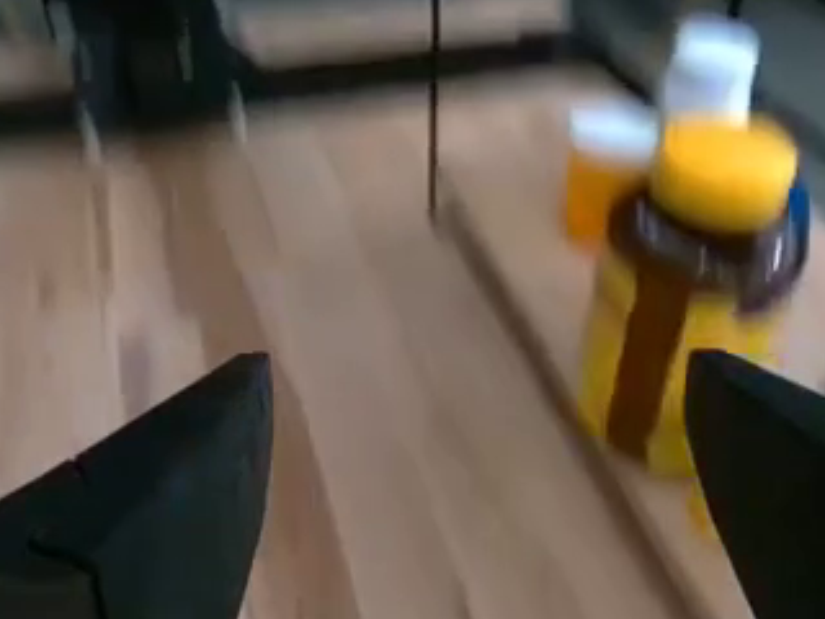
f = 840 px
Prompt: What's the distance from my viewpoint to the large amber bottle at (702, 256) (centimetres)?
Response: Approx. 28.1 cm

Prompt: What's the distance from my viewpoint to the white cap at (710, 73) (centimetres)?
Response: Approx. 44.2 cm

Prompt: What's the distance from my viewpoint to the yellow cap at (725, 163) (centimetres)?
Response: Approx. 27.6 cm

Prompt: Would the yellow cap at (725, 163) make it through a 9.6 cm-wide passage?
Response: Yes

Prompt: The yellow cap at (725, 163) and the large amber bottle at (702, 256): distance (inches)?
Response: Approx. 1.2 in

